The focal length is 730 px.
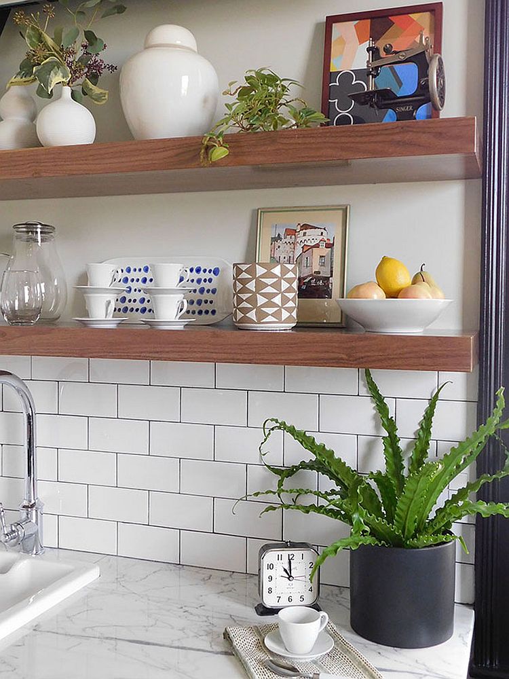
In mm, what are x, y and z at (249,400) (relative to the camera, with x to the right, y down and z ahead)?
(-12, 141, 1676)

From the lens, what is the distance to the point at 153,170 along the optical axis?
143 cm

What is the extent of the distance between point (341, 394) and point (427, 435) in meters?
0.21

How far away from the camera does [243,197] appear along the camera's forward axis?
5.48 feet

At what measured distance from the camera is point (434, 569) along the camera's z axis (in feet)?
4.31

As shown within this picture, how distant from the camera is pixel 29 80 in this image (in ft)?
5.39

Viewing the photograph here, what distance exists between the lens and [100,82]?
69.7 inches

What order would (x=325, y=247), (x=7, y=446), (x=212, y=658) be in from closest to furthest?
1. (x=212, y=658)
2. (x=325, y=247)
3. (x=7, y=446)

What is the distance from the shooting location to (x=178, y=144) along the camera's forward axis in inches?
55.2

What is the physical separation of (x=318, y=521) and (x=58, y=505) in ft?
2.23

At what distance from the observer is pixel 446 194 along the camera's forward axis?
1525 mm

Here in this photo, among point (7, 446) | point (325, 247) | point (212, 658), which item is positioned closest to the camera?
point (212, 658)

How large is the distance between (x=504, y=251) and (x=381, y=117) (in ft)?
1.20

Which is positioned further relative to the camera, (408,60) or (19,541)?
(19,541)

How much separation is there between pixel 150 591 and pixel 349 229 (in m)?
0.90

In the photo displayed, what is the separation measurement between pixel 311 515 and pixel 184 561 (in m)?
0.34

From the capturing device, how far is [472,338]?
4.14 ft

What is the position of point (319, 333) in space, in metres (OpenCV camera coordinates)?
(0.12, -0.01, 1.37)

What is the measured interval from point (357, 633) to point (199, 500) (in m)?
0.50

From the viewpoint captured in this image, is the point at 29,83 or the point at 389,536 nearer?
the point at 389,536

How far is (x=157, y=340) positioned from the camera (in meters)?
1.42

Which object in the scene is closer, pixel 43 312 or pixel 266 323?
pixel 266 323

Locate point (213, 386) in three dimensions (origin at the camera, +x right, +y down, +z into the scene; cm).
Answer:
(-10, 11, 170)
